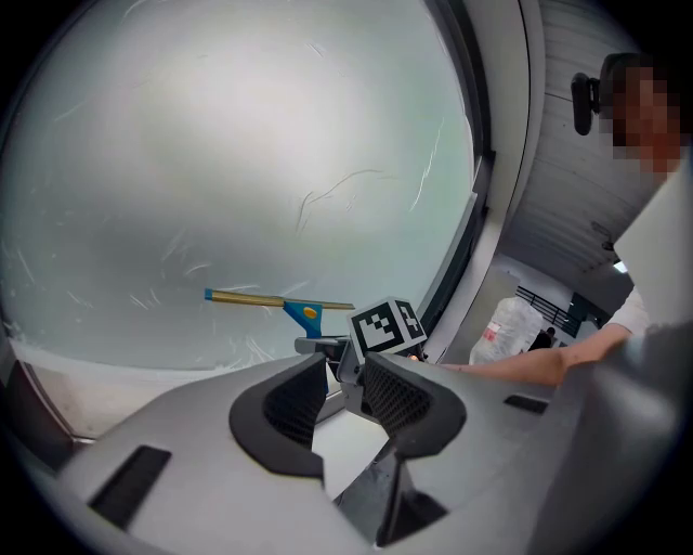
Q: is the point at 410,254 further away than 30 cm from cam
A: Yes.
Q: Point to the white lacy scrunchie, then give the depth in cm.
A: No white lacy scrunchie visible.
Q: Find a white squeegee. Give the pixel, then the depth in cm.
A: Can't see any white squeegee.
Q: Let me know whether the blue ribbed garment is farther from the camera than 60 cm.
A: Can't see any blue ribbed garment.
